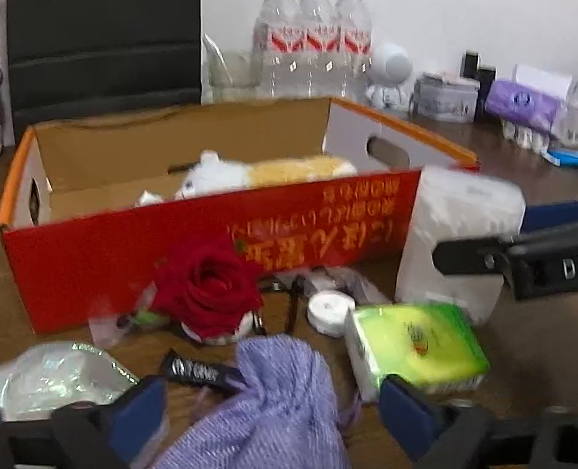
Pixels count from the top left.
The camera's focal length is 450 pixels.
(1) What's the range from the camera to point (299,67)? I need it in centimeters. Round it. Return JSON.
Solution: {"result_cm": 69}
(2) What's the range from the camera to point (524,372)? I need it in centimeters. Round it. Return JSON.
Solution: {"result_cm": 23}
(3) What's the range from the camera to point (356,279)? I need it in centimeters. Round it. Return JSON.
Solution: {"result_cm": 28}
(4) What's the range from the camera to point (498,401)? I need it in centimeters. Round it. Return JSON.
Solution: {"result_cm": 21}
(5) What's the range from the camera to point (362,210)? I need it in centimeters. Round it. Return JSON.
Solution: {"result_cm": 29}
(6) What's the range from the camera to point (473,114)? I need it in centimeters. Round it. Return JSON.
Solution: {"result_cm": 82}
